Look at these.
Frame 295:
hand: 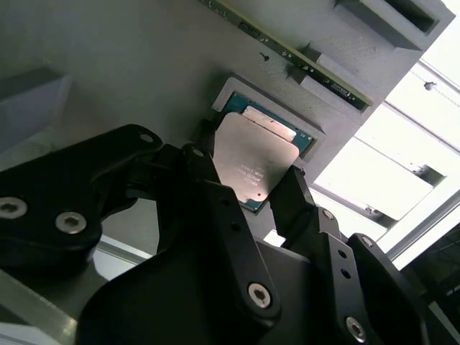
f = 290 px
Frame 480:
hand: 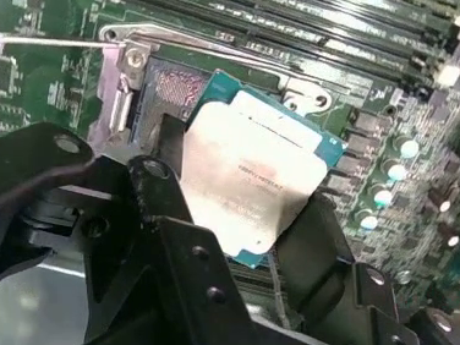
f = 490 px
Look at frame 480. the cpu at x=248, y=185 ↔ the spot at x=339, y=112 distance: 90 millimetres.
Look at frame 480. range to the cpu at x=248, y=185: 149 millimetres.
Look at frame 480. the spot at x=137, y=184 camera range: 109 millimetres.
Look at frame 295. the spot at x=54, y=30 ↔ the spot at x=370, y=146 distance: 176 millimetres.
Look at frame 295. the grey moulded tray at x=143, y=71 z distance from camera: 140 millimetres.
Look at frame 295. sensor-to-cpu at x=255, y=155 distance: 147 millimetres.
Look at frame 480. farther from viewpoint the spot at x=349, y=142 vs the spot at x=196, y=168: The spot at x=349, y=142.
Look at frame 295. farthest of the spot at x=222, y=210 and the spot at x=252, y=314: The spot at x=222, y=210.
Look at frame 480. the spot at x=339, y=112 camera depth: 222 millimetres.
